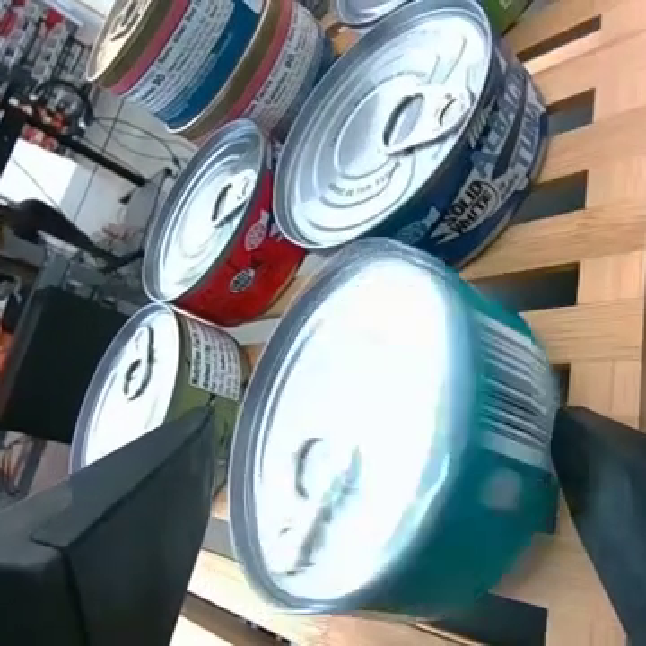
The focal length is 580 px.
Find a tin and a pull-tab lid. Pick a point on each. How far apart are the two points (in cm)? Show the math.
Tin: at (395, 490), depth ≈ 10.8 cm
Pull-tab lid: at (196, 223), depth ≈ 25.1 cm
Difference in the image plane ≈ 10.4 cm
Depth difference = 25.1 - 10.8 = 14.3 cm
Total distance = sqrt(difference in the image plane^2 + depth difference^2) = sqrt(10.4^2 + 14.3^2) = 17.7 cm
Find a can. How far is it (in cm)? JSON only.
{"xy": [415, 144], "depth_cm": 15.5}
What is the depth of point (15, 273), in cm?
269.3
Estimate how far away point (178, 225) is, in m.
0.27
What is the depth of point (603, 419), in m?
0.10
